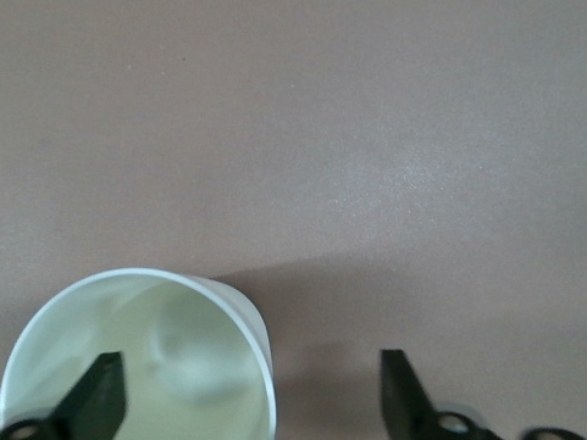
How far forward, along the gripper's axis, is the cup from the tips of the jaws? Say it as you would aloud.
Thirty-eight millimetres.
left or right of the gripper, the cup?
Left.
